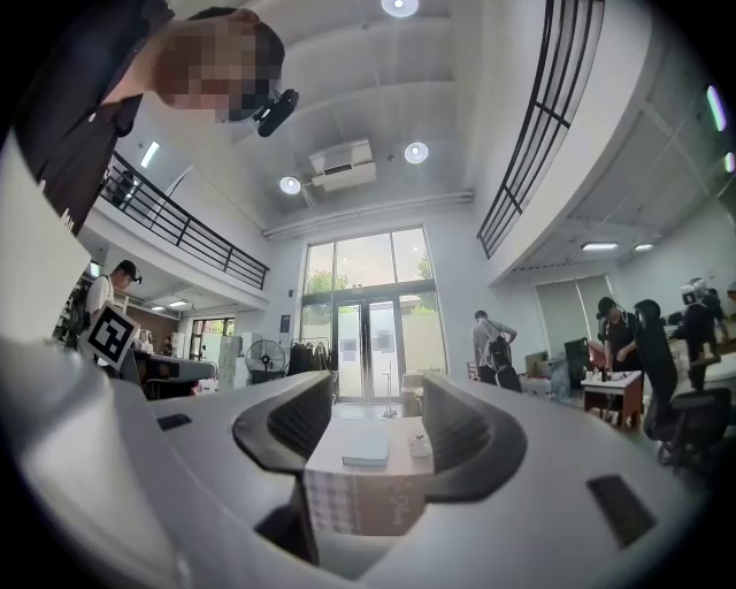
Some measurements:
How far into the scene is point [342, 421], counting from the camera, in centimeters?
96 cm
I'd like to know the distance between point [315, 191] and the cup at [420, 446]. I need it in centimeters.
572 cm
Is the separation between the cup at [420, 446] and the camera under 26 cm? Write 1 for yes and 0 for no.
0
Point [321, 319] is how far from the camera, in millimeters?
4301 mm
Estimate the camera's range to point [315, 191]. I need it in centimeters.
461 cm
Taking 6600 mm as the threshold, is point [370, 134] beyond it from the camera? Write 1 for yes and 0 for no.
0
